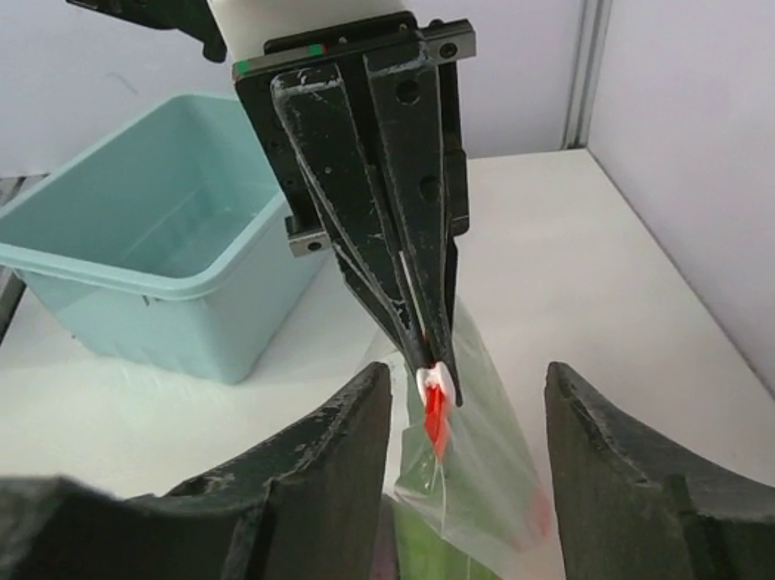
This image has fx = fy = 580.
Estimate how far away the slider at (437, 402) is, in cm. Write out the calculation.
Actual span ≈ 2.8 cm
Edge pixels: (432, 368), (445, 448)
Span in pixels = sqrt((445 - 432)^2 + (448 - 368)^2) = 81 px
Depth = focal length * actual span / span in pixels = 580 * 2.8 / 81 = 20.0 cm
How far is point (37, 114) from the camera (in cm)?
70.1
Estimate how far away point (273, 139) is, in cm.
19.1
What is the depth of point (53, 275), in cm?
42.1
